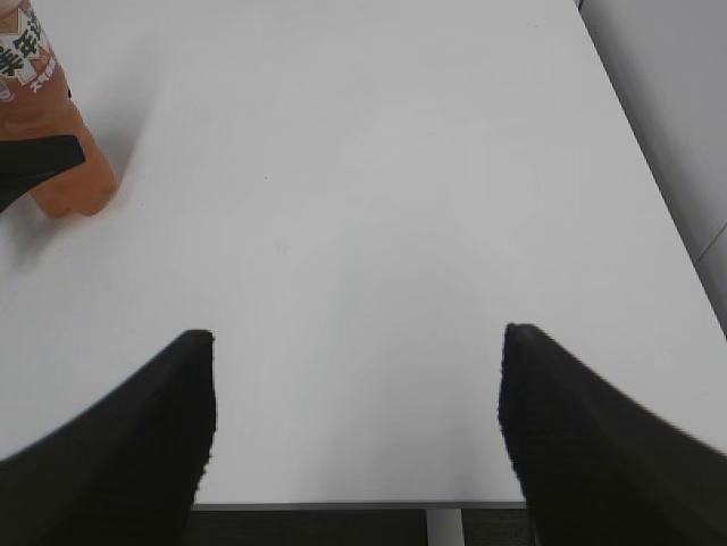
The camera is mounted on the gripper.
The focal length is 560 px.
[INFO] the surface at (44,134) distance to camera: 391 millimeters.
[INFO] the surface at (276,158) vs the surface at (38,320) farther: The surface at (276,158).
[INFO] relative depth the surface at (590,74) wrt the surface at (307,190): 101 millimeters.
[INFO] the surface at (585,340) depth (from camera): 395 millimeters.
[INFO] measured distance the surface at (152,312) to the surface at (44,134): 143 millimeters.
